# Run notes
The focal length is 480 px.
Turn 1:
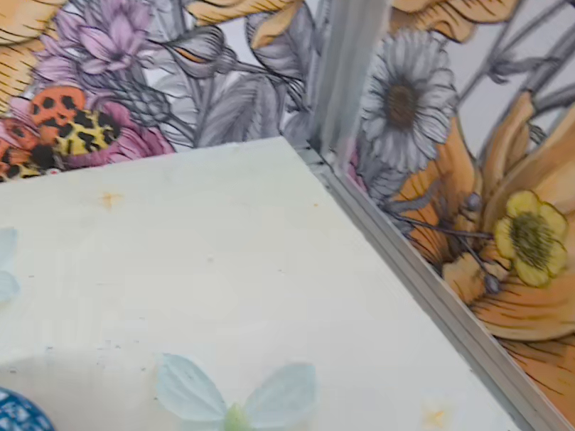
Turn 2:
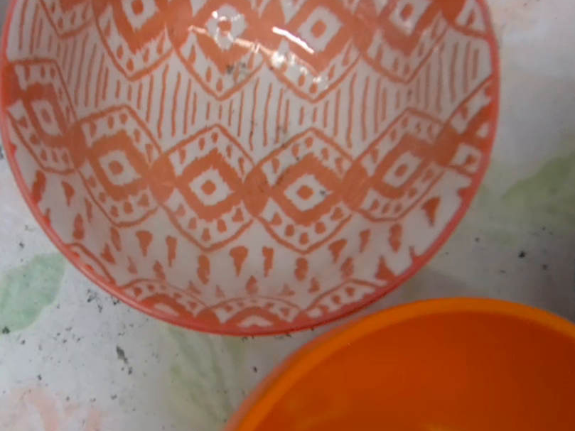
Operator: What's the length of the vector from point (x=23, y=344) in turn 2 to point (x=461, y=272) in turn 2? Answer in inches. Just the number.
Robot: 5.9
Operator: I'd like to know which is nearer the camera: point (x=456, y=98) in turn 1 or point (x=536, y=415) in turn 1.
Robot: point (x=536, y=415) in turn 1
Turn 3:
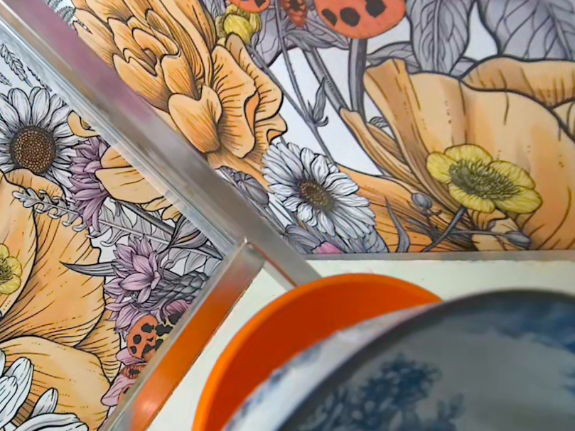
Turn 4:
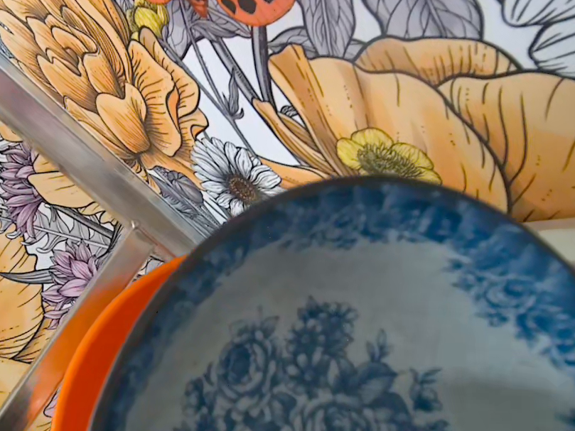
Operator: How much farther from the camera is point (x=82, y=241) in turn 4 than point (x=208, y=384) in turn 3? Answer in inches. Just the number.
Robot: 16.8
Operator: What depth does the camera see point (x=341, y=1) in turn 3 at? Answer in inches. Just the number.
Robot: 11.3
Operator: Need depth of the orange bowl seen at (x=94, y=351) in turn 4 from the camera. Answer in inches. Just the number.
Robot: 4.8
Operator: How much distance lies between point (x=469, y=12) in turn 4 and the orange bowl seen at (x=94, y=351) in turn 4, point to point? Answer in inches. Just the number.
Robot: 7.6
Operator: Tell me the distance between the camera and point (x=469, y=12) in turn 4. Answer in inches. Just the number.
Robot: 8.8
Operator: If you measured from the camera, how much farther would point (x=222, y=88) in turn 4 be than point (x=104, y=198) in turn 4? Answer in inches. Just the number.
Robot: 6.7
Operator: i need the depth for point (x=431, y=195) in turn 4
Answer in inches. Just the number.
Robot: 4.2
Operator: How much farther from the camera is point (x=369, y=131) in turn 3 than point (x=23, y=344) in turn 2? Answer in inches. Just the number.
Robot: 8.5
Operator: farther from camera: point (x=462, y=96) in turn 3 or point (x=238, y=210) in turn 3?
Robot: point (x=462, y=96) in turn 3
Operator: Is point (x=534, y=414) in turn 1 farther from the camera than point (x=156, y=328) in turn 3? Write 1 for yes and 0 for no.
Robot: 0
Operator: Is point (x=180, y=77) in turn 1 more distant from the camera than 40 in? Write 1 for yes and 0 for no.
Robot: 0
